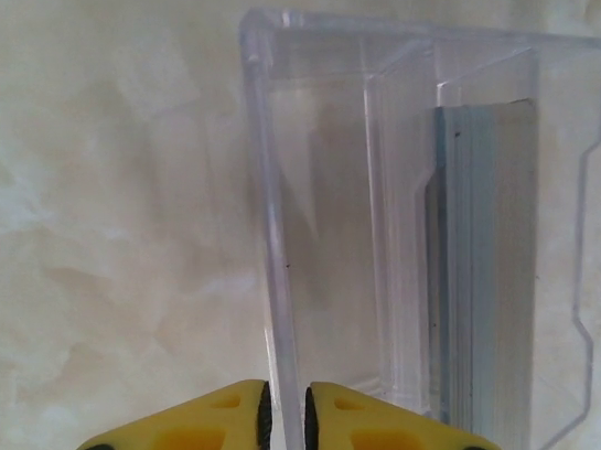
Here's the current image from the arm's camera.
Which is the closer of the two, the spot at <256, 353> or the spot at <457, 311>? Use a full sentence. Answer: Between the spot at <256, 353> and the spot at <457, 311>, the one more in the foreground is the spot at <256, 353>.
Can you tell how far the spot at <560, 240> is from the camera? I need it in cm. Use a full sentence. Answer: The camera sees the spot at <560, 240> at a depth of 18.1 cm.
Could you estimate how far the spot at <84, 207> is from the camera? I need it in cm. Use a full sentence. Answer: In camera coordinates, the spot at <84, 207> has a depth of 10.7 cm.
What distance is the spot at <28, 121> from the camera at? I need it in cm. Use a full sentence. Answer: The estimated depth of the spot at <28, 121> from the camera is 10.0 cm.
Camera distance of the spot at <480, 34>? I need it in cm. Use a full sentence. Answer: The distance between the lens and the spot at <480, 34> is 15.0 cm.
Is the spot at <292, 335> less than 20 cm out from the lens? Answer: Yes.
How far is the spot at <560, 240> located from the spot at <256, 353>? I need it in cm. Use a full sentence. Answer: The actual distance between the spot at <560, 240> and the spot at <256, 353> is close to 13.4 cm.
